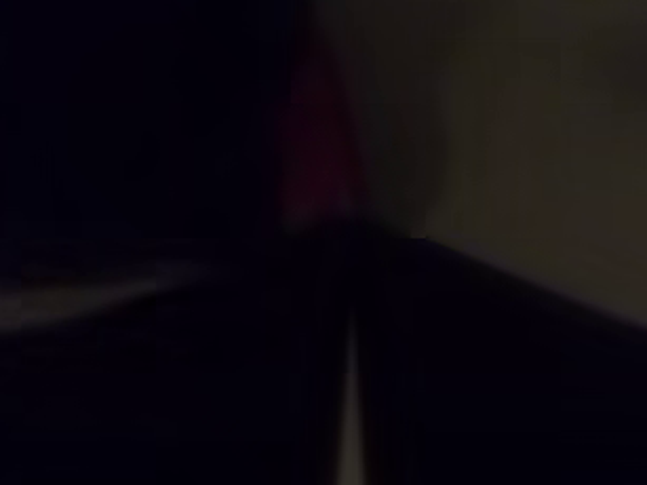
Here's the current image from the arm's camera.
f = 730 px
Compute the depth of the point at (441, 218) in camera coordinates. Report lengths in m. 0.217
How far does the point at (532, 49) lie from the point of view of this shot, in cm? 22.3
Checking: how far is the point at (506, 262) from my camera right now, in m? 0.219
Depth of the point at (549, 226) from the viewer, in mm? 221
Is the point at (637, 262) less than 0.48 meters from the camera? Yes
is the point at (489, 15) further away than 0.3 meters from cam No
